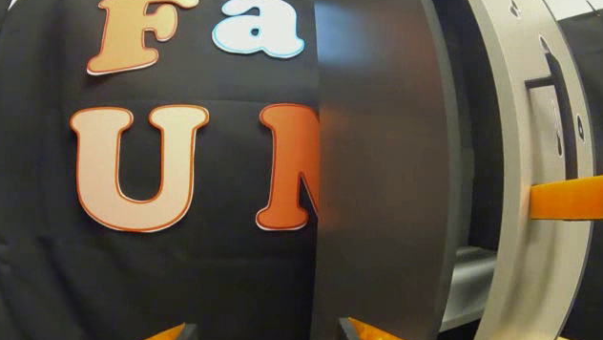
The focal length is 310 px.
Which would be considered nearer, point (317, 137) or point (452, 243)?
point (452, 243)

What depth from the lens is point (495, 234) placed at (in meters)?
0.541

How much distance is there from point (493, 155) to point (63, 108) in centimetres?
96.4

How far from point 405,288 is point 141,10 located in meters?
0.856

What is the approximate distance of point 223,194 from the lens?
624 mm

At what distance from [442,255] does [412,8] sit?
27.9cm

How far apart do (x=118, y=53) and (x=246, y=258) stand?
62.3 centimetres

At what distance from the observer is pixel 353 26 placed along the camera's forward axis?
0.411 m

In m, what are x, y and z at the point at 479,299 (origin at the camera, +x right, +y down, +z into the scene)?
(0.216, 0.164, 0.285)

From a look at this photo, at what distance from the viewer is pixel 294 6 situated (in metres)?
0.739

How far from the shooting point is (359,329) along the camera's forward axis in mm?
126

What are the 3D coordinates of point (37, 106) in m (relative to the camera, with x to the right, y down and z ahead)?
(-0.608, -0.188, 0.504)

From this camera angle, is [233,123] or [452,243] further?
[233,123]

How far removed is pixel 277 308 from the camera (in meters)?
0.635

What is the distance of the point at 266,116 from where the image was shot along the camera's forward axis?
2.152 ft

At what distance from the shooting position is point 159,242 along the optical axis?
579 mm

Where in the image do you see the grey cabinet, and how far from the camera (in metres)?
[388,176], 0.336 metres
